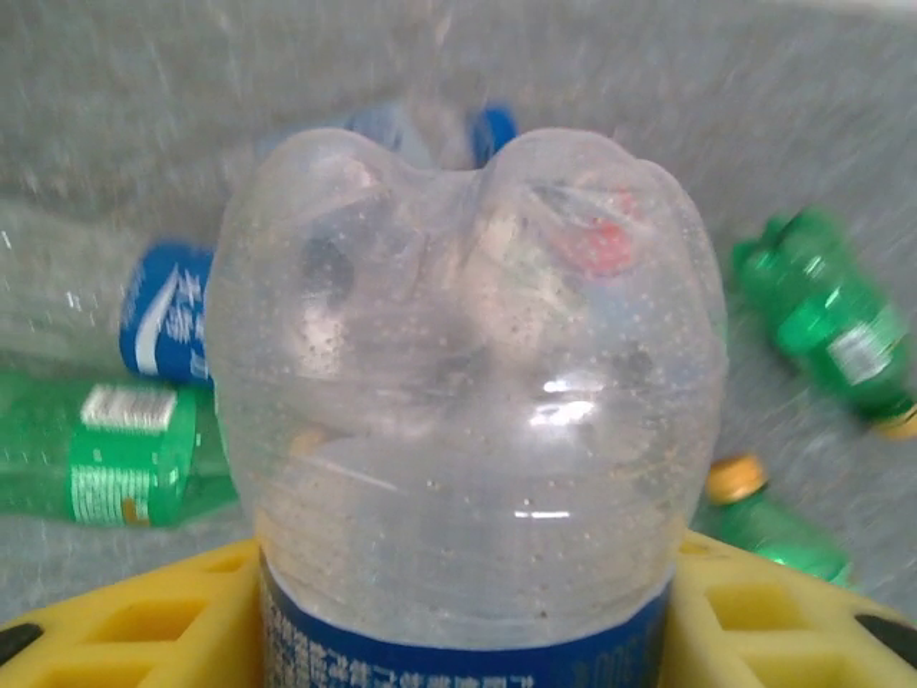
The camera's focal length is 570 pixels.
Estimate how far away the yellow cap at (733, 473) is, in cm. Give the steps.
Physical size ≈ 2.0 cm
Endpoints: (729, 459), (740, 497)
Size in pixels = √((740 − 729)² + (497 − 459)²) = 40 px
Depth = focal length × physical size ÷ size in pixels = 570 × 2.0 ÷ 40 = 28.5 cm
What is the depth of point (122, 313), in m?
0.23
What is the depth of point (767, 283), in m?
0.33
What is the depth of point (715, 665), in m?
0.05
